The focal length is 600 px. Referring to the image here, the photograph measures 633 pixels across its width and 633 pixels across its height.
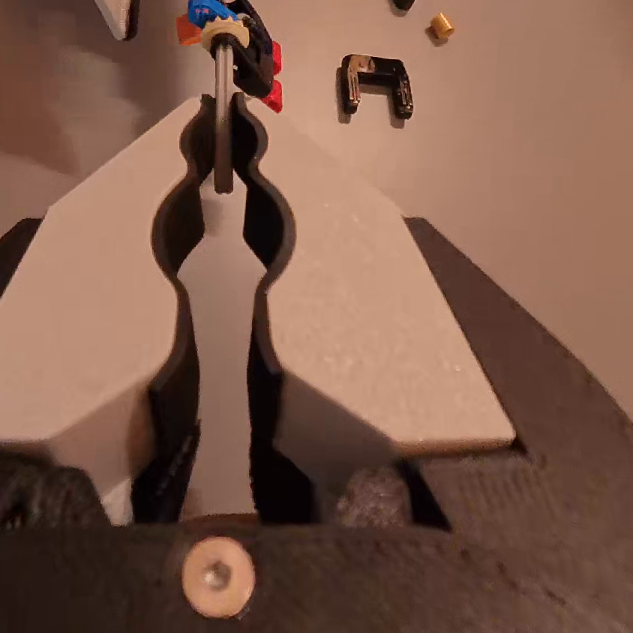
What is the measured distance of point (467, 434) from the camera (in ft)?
0.240

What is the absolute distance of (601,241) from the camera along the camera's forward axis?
23.1 cm

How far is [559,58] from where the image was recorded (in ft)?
0.823

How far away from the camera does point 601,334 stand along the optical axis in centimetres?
22.0

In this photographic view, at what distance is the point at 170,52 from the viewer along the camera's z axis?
19.7 centimetres

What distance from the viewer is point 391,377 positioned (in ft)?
0.252

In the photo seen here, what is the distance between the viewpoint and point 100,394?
6.9cm

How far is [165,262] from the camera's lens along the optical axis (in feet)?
0.279
